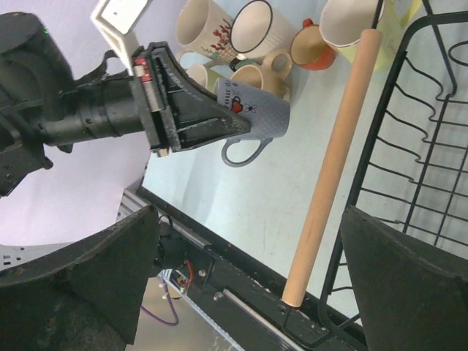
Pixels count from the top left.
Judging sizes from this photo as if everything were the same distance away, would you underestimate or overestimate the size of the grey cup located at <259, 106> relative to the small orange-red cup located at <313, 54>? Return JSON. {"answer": "overestimate"}
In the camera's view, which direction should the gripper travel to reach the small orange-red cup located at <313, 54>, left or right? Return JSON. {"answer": "right"}
